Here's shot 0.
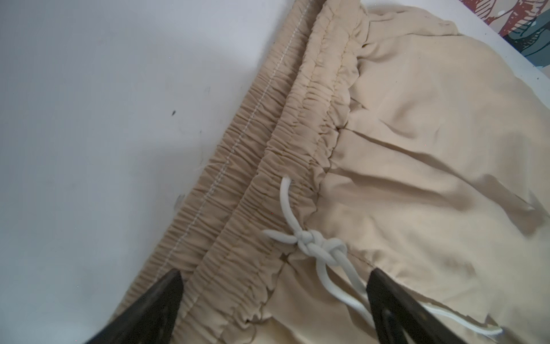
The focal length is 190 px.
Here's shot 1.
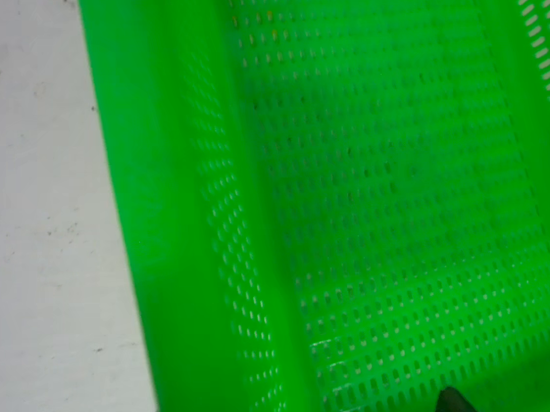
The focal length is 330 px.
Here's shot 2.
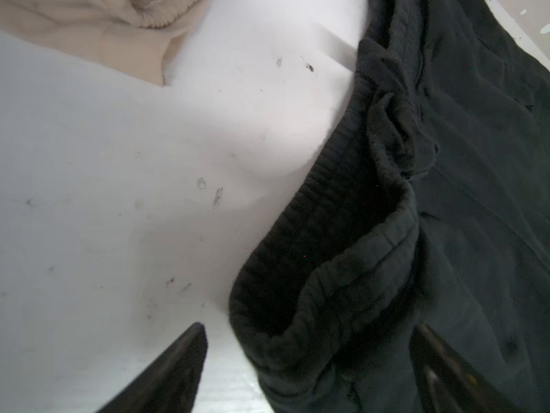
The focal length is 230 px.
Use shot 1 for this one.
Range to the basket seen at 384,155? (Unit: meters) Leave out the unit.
0.186
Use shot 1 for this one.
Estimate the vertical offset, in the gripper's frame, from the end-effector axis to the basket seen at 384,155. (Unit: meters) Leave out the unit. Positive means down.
-0.032
